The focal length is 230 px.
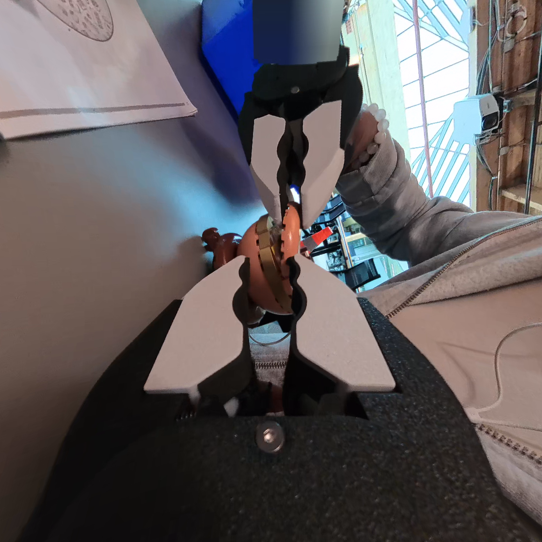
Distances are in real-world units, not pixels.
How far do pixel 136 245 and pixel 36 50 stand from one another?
0.319ft

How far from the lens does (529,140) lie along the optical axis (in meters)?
3.12

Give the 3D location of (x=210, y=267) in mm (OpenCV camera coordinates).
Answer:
(-51, -2, 195)

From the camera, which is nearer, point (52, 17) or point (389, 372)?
point (389, 372)

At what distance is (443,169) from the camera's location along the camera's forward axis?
16.507ft

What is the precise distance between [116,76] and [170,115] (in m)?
0.05

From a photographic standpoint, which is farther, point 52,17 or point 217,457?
point 52,17

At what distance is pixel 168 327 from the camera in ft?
0.27

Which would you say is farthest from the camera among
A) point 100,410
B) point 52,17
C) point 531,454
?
point 531,454

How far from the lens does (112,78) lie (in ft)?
0.50

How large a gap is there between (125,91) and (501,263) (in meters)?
0.35

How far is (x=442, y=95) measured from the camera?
4.36m

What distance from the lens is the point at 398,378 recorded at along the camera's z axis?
0.211 ft

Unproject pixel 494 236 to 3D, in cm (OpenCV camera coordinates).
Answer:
(22.1, -3.4, 23.5)

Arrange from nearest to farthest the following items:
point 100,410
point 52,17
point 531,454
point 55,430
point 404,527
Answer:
point 404,527, point 100,410, point 55,430, point 52,17, point 531,454

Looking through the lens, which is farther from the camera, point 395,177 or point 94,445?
point 395,177

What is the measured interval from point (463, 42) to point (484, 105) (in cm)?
169.3

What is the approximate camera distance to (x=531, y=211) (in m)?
3.22

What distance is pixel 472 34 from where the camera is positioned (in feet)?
9.63

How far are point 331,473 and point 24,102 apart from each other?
0.17 meters

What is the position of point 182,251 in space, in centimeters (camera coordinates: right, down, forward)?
(-6.4, -1.4, 16.7)

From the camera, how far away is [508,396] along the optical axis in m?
0.17

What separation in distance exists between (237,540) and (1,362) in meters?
0.09
